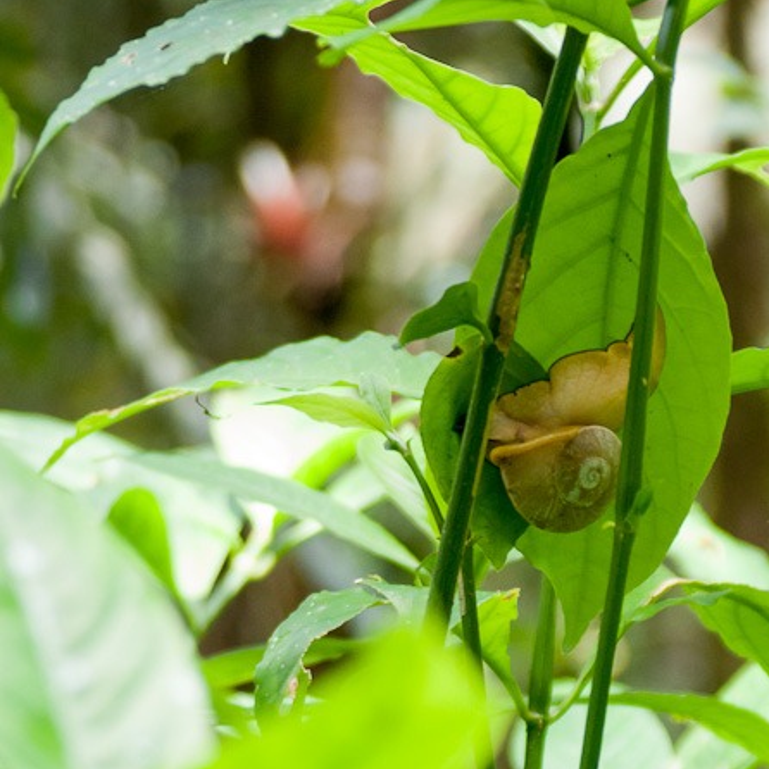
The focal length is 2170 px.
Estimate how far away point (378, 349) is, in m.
0.566
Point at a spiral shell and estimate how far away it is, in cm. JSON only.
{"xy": [561, 476], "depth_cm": 46.9}
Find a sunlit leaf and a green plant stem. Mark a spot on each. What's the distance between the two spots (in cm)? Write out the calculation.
Sunlit leaf: pixel (609, 318), depth: about 49.3 cm
Green plant stem: pixel (623, 500), depth: about 45.1 cm
Offset in the image plane: about 4.4 cm
Depth offset = 49.3 - 45.1 = 4.2 cm
Straight-line distance = sqrt(offset in the image plane^2 + depth offset^2) = sqrt(4.4^2 + 4.2^2) = 6.1 cm
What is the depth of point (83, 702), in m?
0.318
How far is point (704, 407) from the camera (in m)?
0.488
